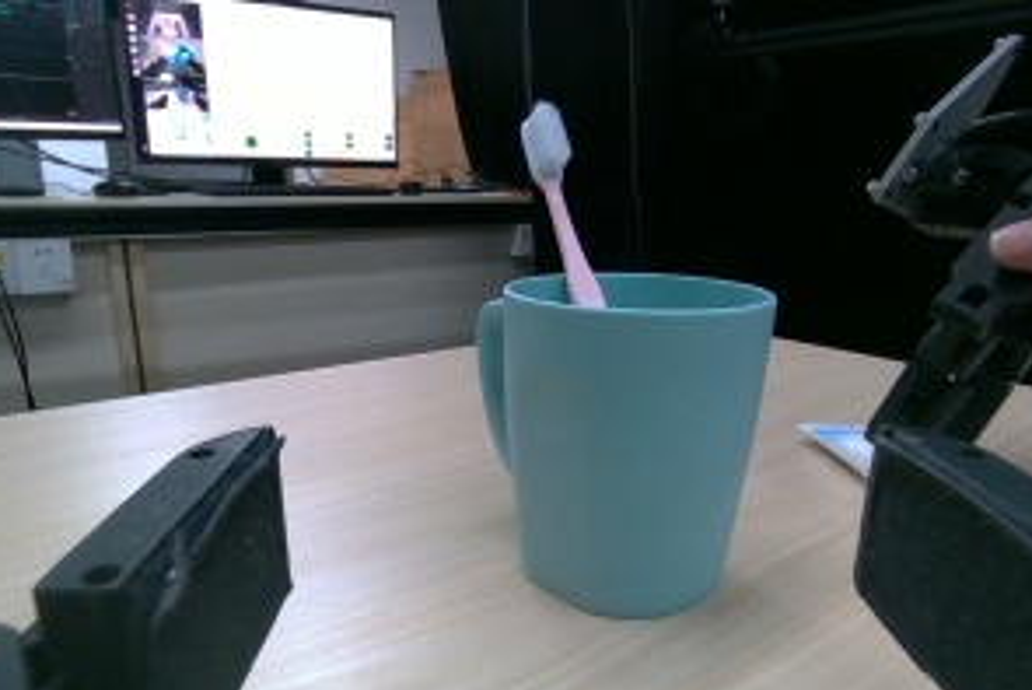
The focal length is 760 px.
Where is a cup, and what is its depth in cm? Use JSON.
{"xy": [624, 387], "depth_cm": 21.4}
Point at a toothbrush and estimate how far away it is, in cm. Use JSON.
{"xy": [543, 138], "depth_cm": 28.5}
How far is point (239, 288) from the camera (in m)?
1.483
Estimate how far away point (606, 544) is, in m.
0.236
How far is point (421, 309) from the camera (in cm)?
174.5
